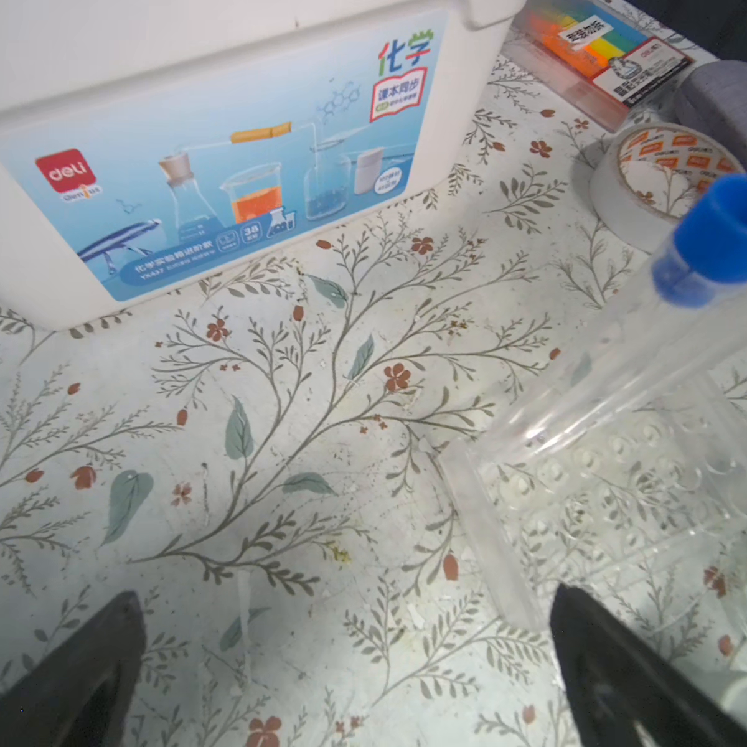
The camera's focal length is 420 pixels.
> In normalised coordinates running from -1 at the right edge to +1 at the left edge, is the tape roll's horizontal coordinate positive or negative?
Negative
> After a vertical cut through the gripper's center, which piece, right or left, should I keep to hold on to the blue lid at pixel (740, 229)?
Right
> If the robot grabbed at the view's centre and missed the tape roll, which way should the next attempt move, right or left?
Right
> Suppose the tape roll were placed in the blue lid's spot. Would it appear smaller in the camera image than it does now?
No
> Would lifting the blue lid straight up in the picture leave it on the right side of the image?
Yes
